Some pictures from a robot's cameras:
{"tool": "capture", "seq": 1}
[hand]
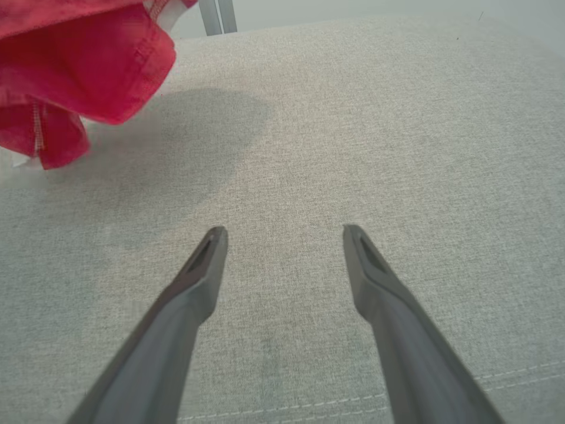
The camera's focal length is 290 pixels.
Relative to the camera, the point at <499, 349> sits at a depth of 157 millimeters.
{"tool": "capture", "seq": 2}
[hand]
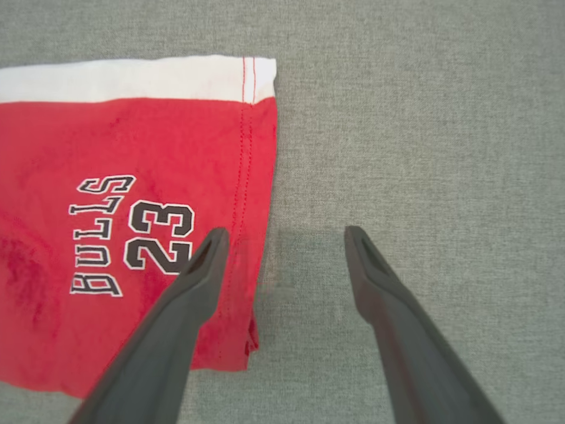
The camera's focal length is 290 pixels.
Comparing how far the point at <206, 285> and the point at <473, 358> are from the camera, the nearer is the point at <206, 285>.
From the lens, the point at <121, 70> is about 146 millimeters away.
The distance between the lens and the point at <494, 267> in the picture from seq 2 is 159 millimeters.
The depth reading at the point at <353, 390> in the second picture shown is 155 millimeters.
